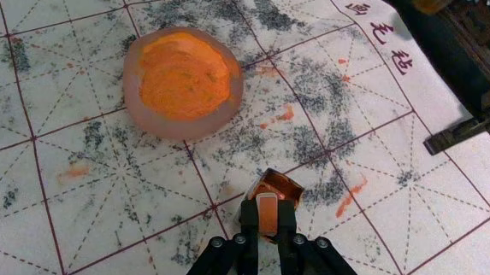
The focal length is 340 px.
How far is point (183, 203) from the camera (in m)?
0.233
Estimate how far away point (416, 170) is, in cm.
27.1
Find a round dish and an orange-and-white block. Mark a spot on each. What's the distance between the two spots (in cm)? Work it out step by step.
Round dish: at (182, 129), depth ≈ 24.7 cm
Orange-and-white block: at (268, 213), depth ≈ 15.2 cm
Difference in the image plane ≈ 6.5 cm
Depth difference = 24.7 − 15.2 = 9.5 cm
Distance = √(difference in the image plane² + depth difference²) = √(6.5² + 9.5²) = 11.5 cm
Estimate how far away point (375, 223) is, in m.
0.246
